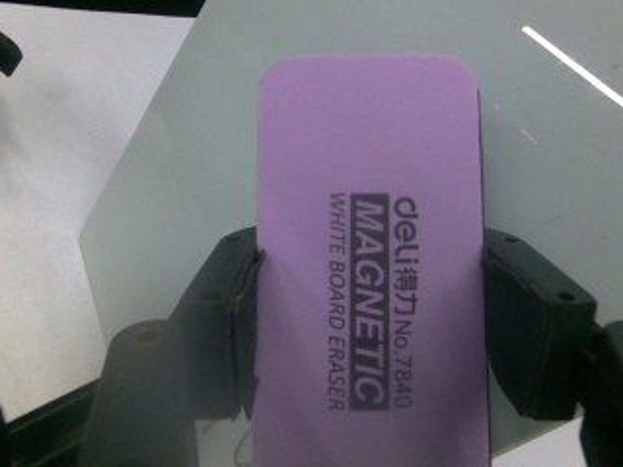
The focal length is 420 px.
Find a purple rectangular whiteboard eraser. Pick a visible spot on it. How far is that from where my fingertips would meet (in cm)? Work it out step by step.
Where the fingertips would meet: at (361, 265), depth: about 11.2 cm
Purple rectangular whiteboard eraser: at (370, 399), depth: about 8.7 cm
Ahead = object depth - fingertip depth = 8.7 - 11.2 = -2.5 cm
Right of the fingertips: about 0.0 cm
Down from the fingertips: about 2.6 cm
Total distance = sqrt(ahead^2 + right^2 + down^2) = sqrt((-2.5)^2 + 0.0^2 + 2.6^2) = 3.6 cm
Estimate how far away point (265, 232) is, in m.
0.093
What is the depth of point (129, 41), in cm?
42.9
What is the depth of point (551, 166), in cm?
11.3
